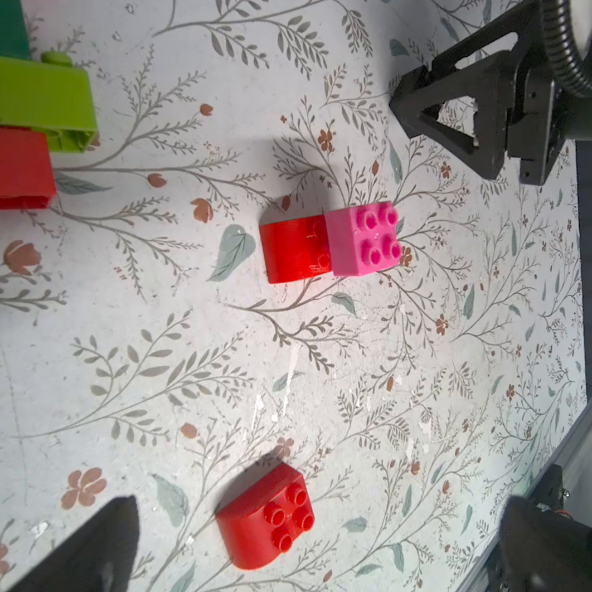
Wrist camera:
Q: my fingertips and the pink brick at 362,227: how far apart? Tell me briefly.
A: The Euclidean distance from the gripper fingertips to the pink brick at 362,227 is 12.1 cm.
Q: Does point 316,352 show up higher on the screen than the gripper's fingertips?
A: Yes.
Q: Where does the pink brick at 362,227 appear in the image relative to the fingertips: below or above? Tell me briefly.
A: The pink brick at 362,227 appears above the fingertips in the image.
